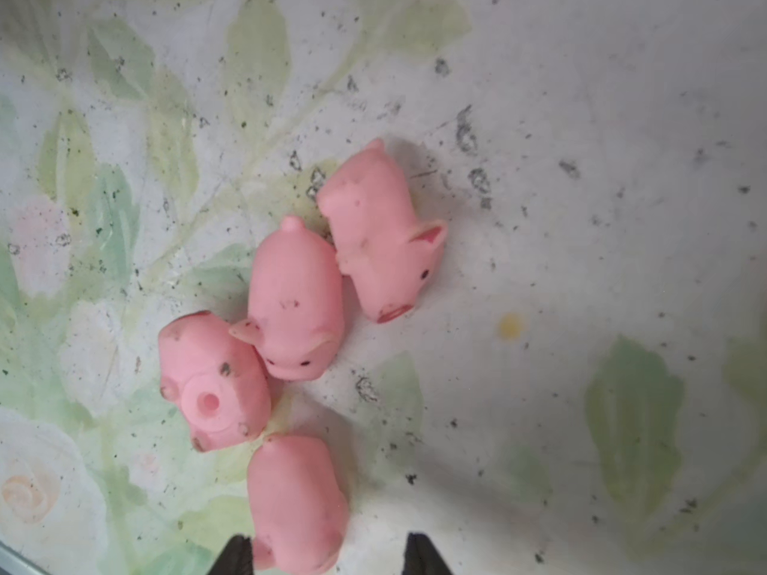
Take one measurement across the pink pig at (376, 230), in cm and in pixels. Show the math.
Physical size ≈ 4.0 cm
Edges: (333, 175), (421, 288)
Size in the image = √((421 − 333)² + (288 − 175)²) = 143 px
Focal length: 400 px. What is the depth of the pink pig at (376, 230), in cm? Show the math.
Depth = focal length × physical size ÷ size in the image = 400 × 4.0 ÷ 143 = 11.2 cm
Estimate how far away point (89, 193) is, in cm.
16.3
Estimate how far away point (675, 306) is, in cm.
12.2
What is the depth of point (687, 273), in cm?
12.1
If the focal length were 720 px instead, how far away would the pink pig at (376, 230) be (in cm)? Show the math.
Depth = focal length × physical size ÷ size in the image = 720 × 4.0 ÷ 143 = 20.1 cm
